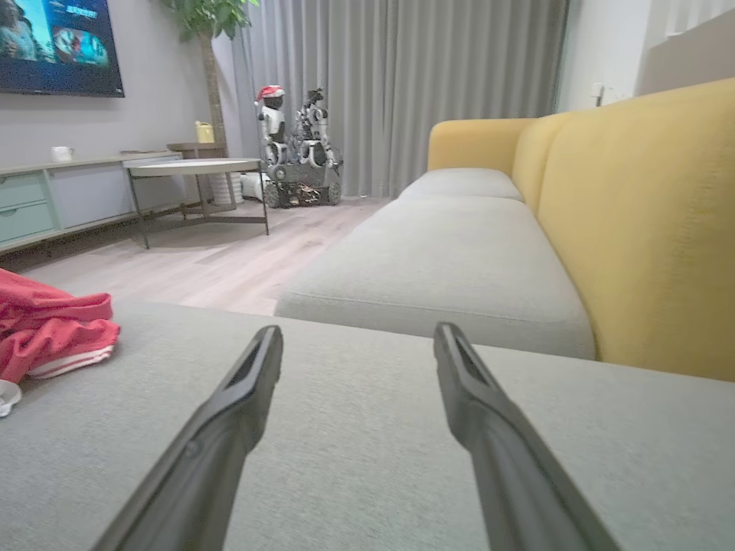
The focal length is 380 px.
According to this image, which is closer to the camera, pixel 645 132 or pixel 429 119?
pixel 645 132

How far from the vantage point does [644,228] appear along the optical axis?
0.532 m

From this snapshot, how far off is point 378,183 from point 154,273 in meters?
2.567

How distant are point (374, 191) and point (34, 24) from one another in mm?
2745

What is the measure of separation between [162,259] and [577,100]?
2.642m

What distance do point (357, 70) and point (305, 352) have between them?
3769 millimetres

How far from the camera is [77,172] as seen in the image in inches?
81.69

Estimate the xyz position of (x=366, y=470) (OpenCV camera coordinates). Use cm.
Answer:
(-0.1, 13.7, 25.5)

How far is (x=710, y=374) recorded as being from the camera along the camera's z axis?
18.96 inches

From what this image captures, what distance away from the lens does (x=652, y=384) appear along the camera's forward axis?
365mm

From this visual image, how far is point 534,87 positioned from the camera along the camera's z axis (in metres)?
3.310

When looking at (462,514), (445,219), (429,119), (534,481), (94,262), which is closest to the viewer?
(534,481)

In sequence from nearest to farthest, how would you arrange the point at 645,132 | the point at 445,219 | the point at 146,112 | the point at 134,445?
1. the point at 134,445
2. the point at 645,132
3. the point at 445,219
4. the point at 146,112

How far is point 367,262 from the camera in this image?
762 millimetres

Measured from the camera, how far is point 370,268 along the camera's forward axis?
0.733 meters

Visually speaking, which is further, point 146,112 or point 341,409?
point 146,112

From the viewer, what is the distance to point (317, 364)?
0.385 m

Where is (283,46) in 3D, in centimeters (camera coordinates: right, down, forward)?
(-80.6, -219.1, 372.4)

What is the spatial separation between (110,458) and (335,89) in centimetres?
395.2

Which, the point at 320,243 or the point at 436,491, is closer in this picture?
the point at 436,491

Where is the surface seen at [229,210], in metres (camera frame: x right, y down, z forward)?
(-1.204, -0.567, 3.285)

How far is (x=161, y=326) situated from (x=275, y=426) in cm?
27.9

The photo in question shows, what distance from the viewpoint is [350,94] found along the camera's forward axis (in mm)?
3701
